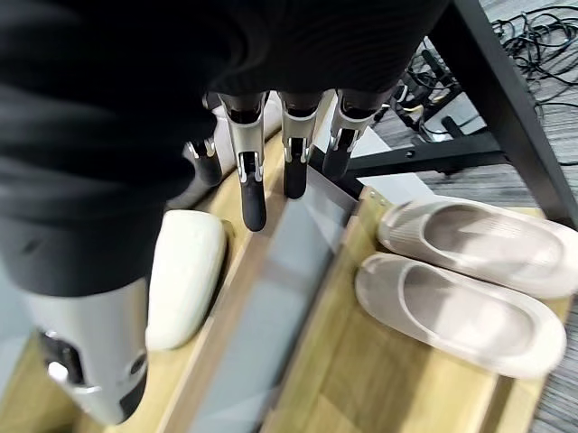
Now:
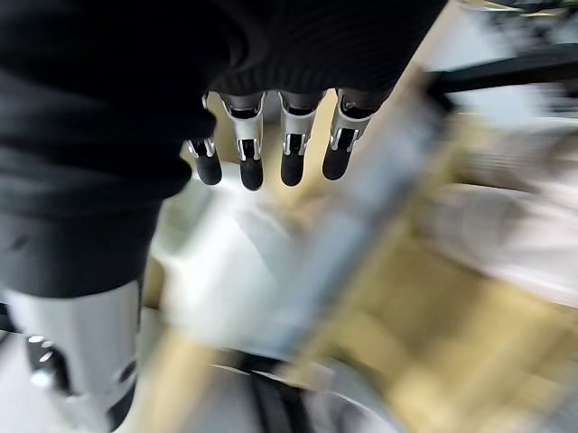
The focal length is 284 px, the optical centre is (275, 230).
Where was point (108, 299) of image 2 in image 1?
on the gripper
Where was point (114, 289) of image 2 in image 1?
on the gripper
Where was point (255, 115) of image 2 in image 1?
on the gripper
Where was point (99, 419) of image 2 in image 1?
on the gripper
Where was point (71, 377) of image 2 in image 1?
on the gripper
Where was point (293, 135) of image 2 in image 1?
on the gripper
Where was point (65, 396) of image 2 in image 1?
on the gripper
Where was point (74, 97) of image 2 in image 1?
on the gripper
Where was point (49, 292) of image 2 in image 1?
on the gripper
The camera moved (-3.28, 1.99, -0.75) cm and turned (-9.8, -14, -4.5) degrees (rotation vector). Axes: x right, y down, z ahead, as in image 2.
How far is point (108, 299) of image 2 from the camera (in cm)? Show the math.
Same point in image 1: it moves with the camera, so can't triangulate
Depth ~ 6.2 cm
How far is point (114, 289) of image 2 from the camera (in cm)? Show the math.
Same point in image 1: it moves with the camera, so can't triangulate
Depth ~ 6.2 cm
